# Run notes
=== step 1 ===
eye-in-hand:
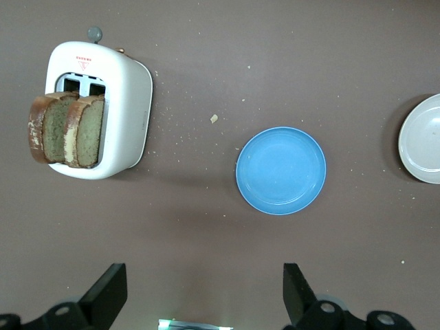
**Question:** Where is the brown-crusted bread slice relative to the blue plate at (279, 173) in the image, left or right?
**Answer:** left

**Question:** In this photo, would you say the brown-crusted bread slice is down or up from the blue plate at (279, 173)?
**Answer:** up

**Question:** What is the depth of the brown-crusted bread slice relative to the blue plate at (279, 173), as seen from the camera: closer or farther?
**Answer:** closer

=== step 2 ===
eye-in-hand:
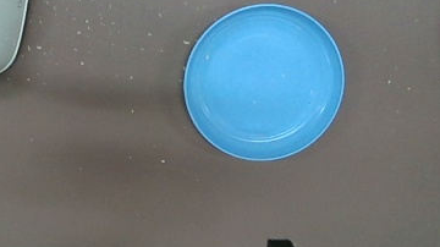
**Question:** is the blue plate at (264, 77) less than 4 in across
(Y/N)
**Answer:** N

